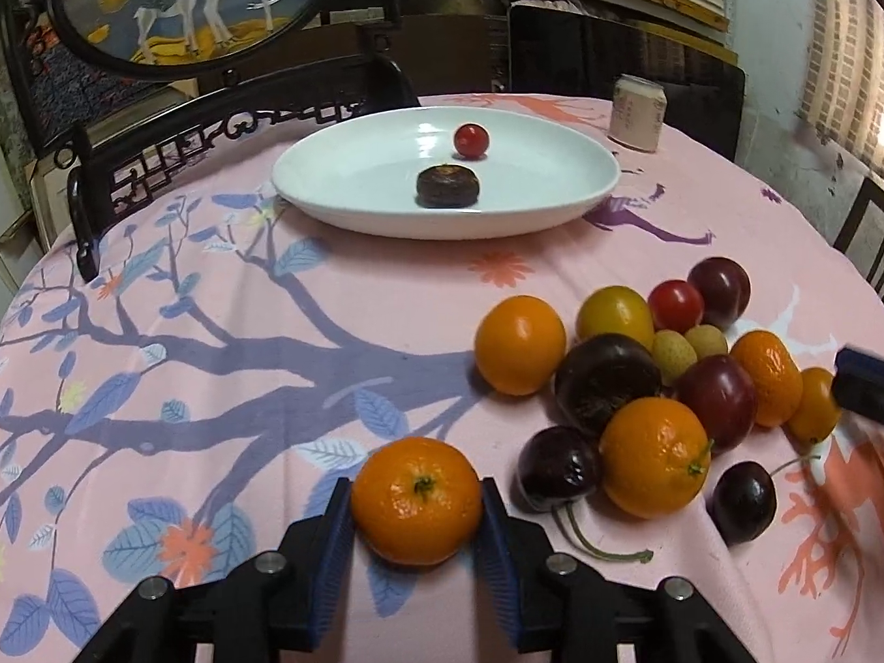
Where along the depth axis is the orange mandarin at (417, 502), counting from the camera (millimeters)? 100 millimeters.
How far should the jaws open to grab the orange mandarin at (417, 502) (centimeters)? 3.7 centimeters.
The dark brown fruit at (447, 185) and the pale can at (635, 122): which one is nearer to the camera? The dark brown fruit.
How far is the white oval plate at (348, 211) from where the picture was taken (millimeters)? 190 millimeters.
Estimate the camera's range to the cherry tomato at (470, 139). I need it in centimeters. 28.2 centimeters.
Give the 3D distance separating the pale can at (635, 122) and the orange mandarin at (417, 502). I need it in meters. 0.481 meters.
